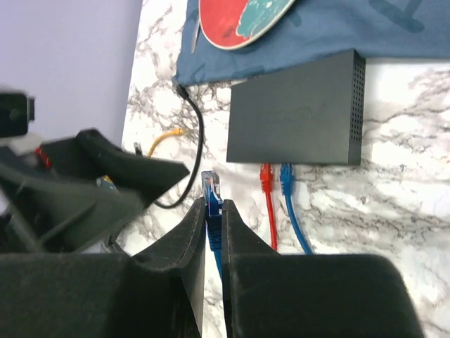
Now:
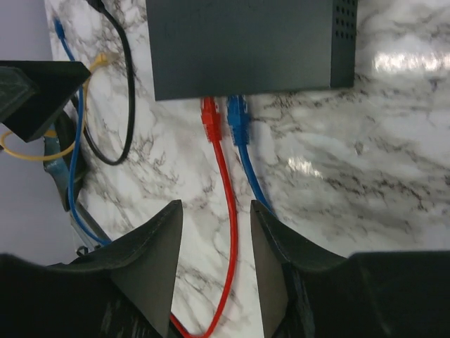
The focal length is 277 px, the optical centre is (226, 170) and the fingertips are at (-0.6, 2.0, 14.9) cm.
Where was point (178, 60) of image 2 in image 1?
[249, 138]
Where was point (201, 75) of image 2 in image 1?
[265, 149]
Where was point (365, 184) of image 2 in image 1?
[367, 222]
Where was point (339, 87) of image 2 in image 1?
[352, 165]
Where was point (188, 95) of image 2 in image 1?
[252, 161]
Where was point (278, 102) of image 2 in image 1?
[313, 170]
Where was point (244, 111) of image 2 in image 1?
[291, 173]
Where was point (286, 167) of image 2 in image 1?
[316, 211]
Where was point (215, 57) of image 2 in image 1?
[277, 140]
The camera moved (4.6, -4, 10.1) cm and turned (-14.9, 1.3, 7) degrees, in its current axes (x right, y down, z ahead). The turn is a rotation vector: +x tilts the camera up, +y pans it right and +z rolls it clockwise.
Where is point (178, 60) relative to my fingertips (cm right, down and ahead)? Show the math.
Match in image 1: (249, 138)
Lens distortion: small
Without the rotation = (249, 138) rotated by (14.9, -1.3, -7) degrees = (235, 59)
Shift in x = 235 − 178 = 57 px
Pixels from centre = 235 − 226 = 9 px
Depth = (focal length × move right − pixels from centre × move ahead) / shift = (277 × 4.6 − 9 × 10.1) / 57 = (1274.2 − 90.9) / 57 = 1183.3 / 57 = 20.8 cm
Right of the camera = (x − centre x) × depth / focal length = (178 − 226) × 20.8 / 277 = -3.6 cm
Down from the camera = (y − centre y) × depth / focal length = (60 − 170) × 20.8 / 277 = -8.3 cm
From the fingertips = (right, down, depth) − fingertips = (-3.6, -8.3, 20.8) − (-0.6, 2.0, 14.9) = (-3.0, -10.3, 5.9) cm
Is that point where the fingertips would close? no
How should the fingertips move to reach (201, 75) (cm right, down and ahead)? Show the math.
Match in image 1: (265, 149)
Lens distortion: small
Without the rotation = (265, 149) rotated by (14.9, -1.3, -7) degrees = (253, 69)
Shift in x = 253 − 201 = 52 px
Pixels from centre = 253 − 226 = 27 px
Depth = (focal length × move right − pixels from centre × move ahead) / shift = (277 × 4.6 − 27 × 10.1) / 52 = (1274.2 − 272.7) / 52 = 1001.5 / 52 = 19.3 cm
Right of the camera = (x − centre x) × depth / focal length = (201 − 226) × 19.3 / 277 = -1.7 cm
Down from the camera = (y − centre y) × depth / focal length = (75 − 170) × 19.3 / 277 = -6.6 cm
From the fingertips = (right, down, depth) − fingertips = (-1.7, -6.6, 19.3) − (-0.6, 2.0, 14.9) = (-1.1, -8.6, 4.4) cm
Is that point where the fingertips would close? no
